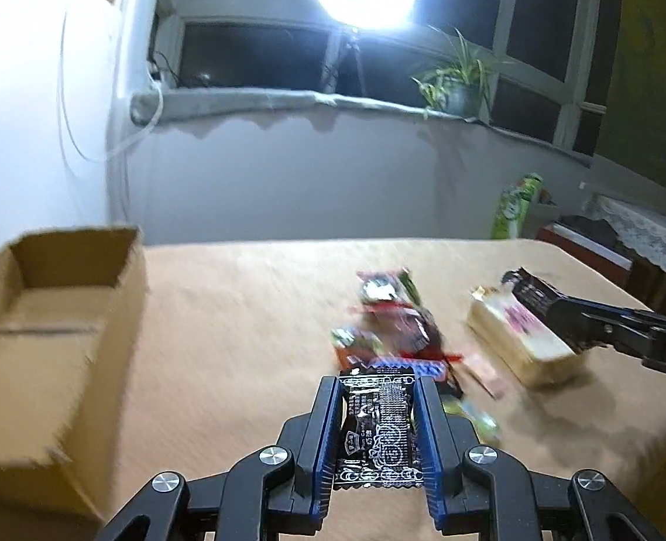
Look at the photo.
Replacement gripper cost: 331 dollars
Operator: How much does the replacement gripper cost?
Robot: The replacement gripper costs 331 dollars.
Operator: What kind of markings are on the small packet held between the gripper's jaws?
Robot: It is dark with white printed lettering and line markings.
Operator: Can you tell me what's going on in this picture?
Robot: A robot gripper holds a small dark packet over a tan table with a pile of wrapped items and a cardboard box, while another dark gripper reaches in from the right near a pale package.
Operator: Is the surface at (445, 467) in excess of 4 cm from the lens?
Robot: Yes.
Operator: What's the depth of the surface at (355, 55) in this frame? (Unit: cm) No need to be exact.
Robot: ~82 cm.
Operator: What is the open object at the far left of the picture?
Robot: A cardboard box
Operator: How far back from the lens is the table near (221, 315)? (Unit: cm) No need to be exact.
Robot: ~31 cm.
